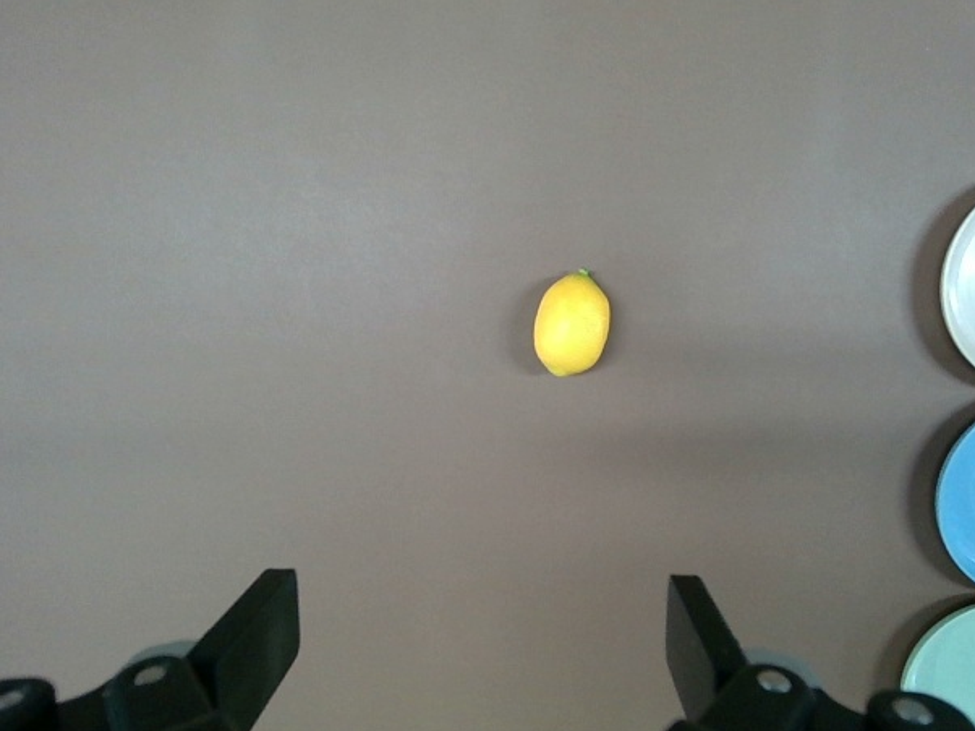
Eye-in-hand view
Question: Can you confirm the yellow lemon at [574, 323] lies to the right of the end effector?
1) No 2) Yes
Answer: 2) Yes

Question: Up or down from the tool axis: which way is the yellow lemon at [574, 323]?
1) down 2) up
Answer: 2) up

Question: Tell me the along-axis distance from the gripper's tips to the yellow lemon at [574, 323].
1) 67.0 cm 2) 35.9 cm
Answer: 2) 35.9 cm

